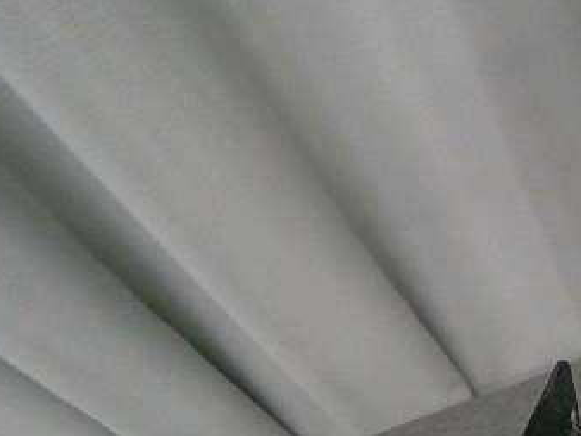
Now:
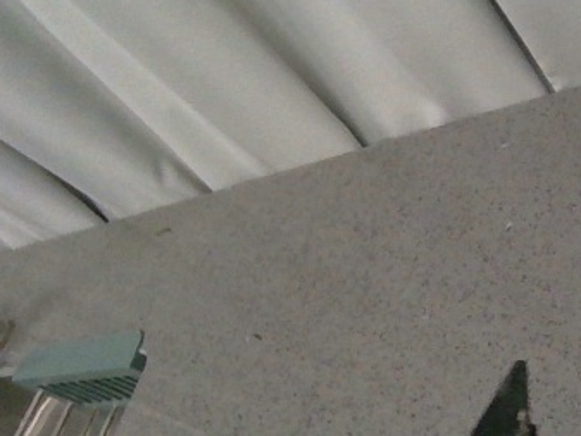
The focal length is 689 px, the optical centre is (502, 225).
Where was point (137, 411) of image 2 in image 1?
out of view
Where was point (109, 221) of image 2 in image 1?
out of view
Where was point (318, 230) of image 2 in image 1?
out of view
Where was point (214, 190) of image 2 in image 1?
out of view
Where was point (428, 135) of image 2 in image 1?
out of view
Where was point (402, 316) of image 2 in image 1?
out of view
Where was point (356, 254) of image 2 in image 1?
out of view
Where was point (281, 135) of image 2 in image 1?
out of view
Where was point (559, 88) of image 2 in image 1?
out of view
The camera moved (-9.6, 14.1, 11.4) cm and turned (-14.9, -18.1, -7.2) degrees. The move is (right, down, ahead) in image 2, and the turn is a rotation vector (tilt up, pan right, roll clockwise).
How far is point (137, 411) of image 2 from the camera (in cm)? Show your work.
Match in image 1: out of view, so can't triangulate
Estimated depth ~ 54.1 cm
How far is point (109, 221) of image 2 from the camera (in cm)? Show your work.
Match in image 1: out of view, so can't triangulate
Estimated depth ~ 76.5 cm
